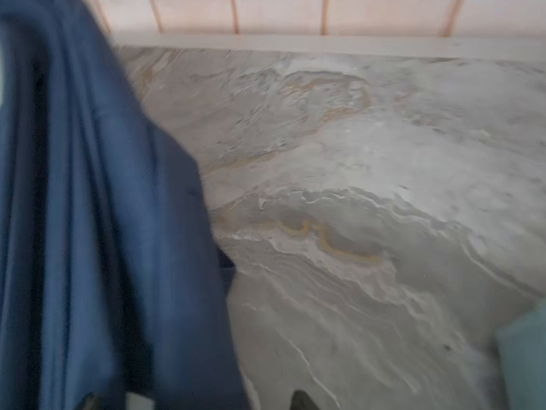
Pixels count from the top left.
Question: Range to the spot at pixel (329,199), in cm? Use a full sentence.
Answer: Measured from the camera, the spot at pixel (329,199) is 18.2cm away.

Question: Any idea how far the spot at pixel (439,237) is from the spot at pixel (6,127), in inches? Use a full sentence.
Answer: Taking depth into account, the spot at pixel (439,237) and the spot at pixel (6,127) are 7.0in apart.

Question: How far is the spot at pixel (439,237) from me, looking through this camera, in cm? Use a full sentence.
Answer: The depth of the spot at pixel (439,237) is 16.8cm.

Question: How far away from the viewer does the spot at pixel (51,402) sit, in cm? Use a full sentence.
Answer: The spot at pixel (51,402) is at a depth of 7.5cm.

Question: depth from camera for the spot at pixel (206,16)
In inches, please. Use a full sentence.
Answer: The camera sees the spot at pixel (206,16) at a depth of 11.0in.

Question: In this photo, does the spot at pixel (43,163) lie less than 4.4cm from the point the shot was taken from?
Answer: nope

